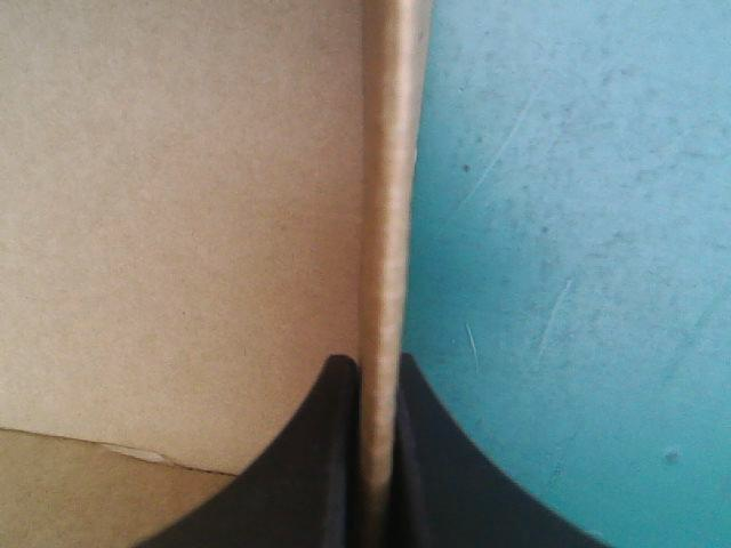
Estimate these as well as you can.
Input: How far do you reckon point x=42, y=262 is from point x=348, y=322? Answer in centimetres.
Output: Roughly 10.1 cm.
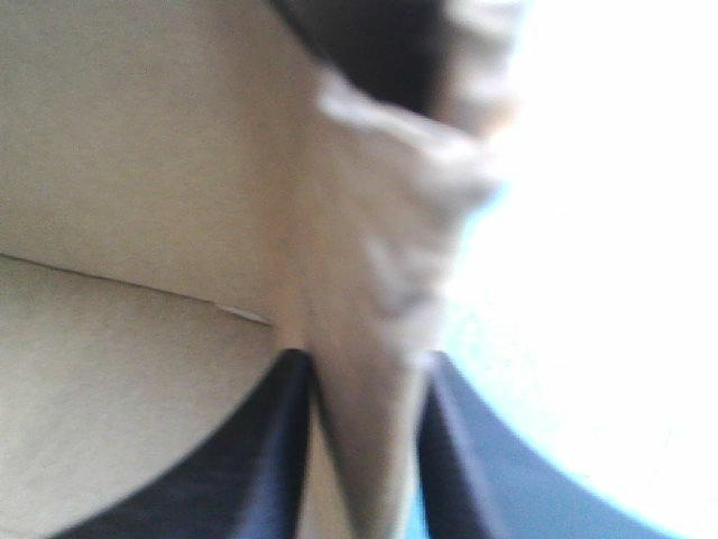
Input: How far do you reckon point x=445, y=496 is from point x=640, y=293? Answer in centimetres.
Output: Roughly 19.0 cm.
